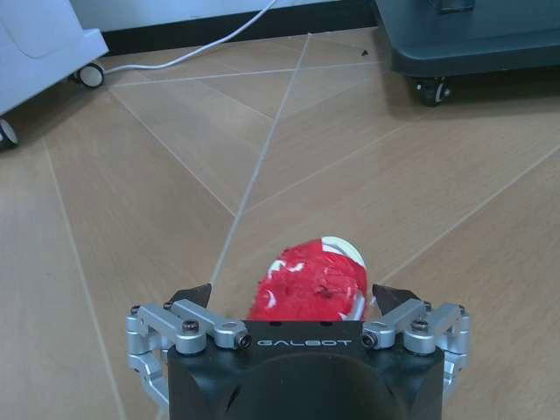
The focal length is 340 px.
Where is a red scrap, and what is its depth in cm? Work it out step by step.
Position in the image: (311, 285)
Endpoints: (262, 279), (367, 279)
Span in the image = 367 − 262 = 105 px
Actual span ≈ 6.8 cm
Distance from the camera = focal length × actual span ÷ span in the image = 340 × 6.8 ÷ 105 = 22.0 cm
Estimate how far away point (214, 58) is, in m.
0.748
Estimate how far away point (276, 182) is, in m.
0.361
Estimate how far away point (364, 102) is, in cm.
47.2
